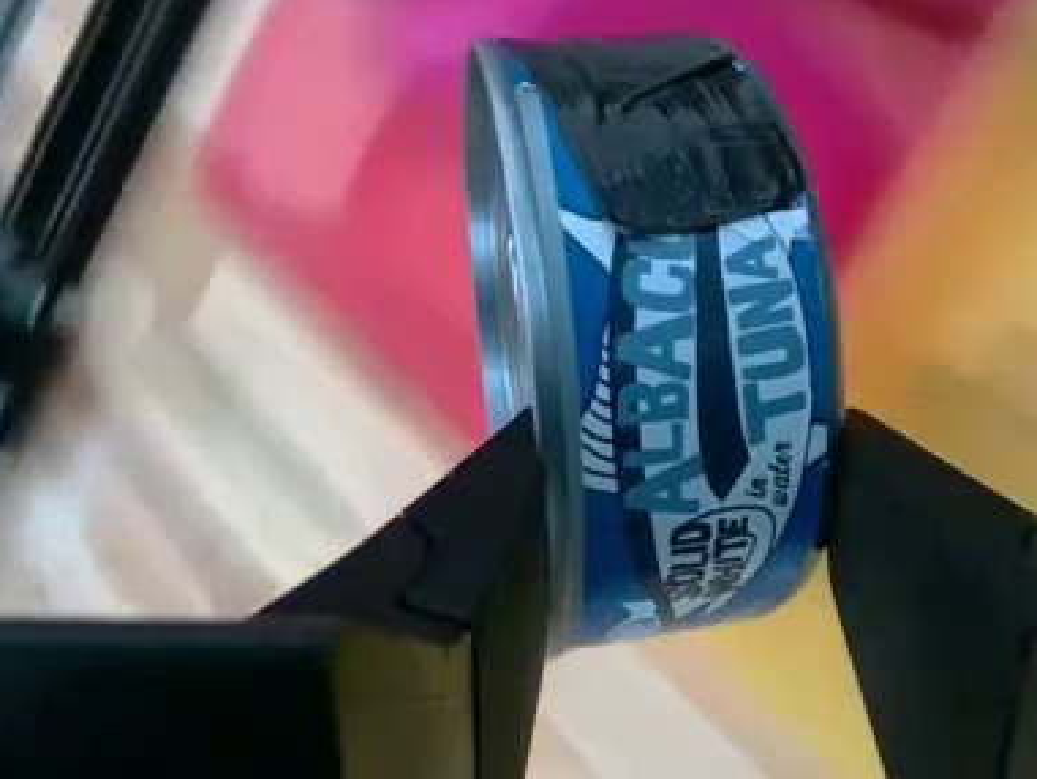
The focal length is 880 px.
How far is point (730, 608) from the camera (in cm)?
10.1
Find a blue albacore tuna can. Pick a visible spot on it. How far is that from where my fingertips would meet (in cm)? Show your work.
Where the fingertips would meet: at (691, 445), depth: about 10.9 cm
Blue albacore tuna can: at (651, 276), depth: about 8.7 cm
Ahead = object depth - fingertip depth = 8.7 - 10.9 = -2.2 cm
Right of the fingertips: about -0.6 cm
Down from the fingertips: about -2.0 cm
Straight-line distance = sqrt(ahead^2 + right^2 + down^2) = sqrt((-2.2)^2 + (-0.6)^2 + (-2.0)^2) = 3.0 cm
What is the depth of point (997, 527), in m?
0.072
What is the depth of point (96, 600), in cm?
45.8
